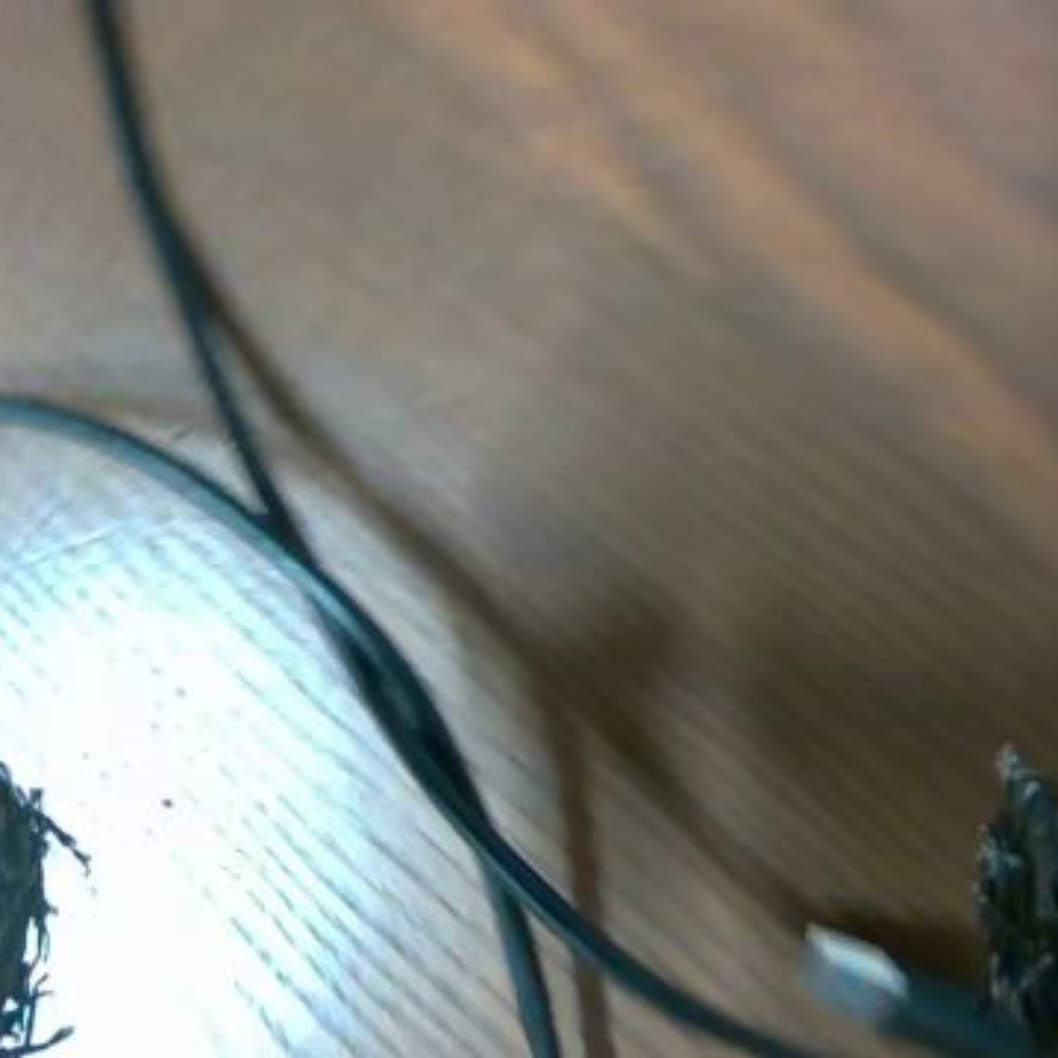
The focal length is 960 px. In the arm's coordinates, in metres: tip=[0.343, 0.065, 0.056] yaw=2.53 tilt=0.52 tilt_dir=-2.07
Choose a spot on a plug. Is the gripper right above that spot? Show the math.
Plug: at (836, 956)
Where the gripper would land: (517, 764)
Offset right in the image ≈ 0.053 m
Offset up in the image ≈ -0.030 m
Image right, in the arm's axes = (cos(yaw), sin(yaw)) = (cos(2.53), sin(2.53)) = (-0.819, 0.574)
Image up, in the arm's axes = (-sin(yaw), cos(yaw)) = (-0.574, -0.819)
Move = offset right × image right + offset up × image up = 0.053 × (-0.819, 0.574) + (-0.030) × (-0.574, -0.819) = (-0.026, 0.055) m
Goal = tip + move = (0.343, 0.065) + (-0.026, 0.055) = (0.317, 0.120) m
Distance to move = √((-0.026)² + 0.055²) = 0.061 m
Lined up (within 0.02 m)? 0.061 ≥ 0.02, so no
